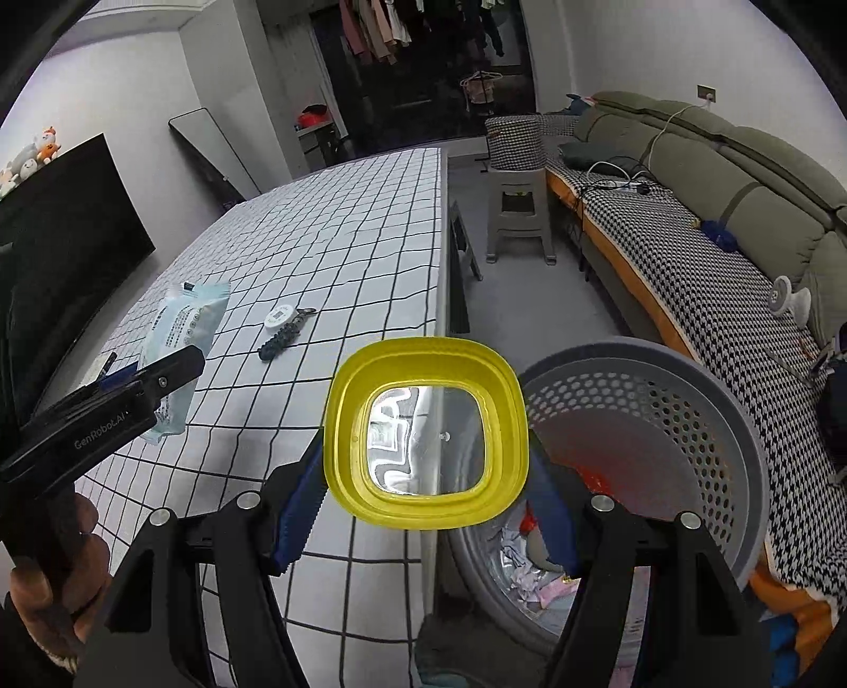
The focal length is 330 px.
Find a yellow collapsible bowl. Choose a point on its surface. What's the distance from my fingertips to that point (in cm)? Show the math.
Where the fingertips would meet: at (428, 451), depth ≈ 12.9 cm
Yellow collapsible bowl: at (410, 361), depth ≈ 13.0 cm
Ahead = object depth - fingertip depth = 13.0 - 12.9 = 0.1 cm
Right of the fingertips ≈ -0.7 cm
Down from the fingertips ≈ -3.6 cm
Distance = √(ahead² + right² + down²) = √(0.1² + (-0.7)² + (-3.6)²) = 3.7 cm
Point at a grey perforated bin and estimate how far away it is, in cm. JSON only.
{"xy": [628, 409], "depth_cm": 29.3}
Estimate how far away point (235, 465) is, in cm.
21.8
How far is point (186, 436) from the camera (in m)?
0.248
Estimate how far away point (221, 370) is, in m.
0.304
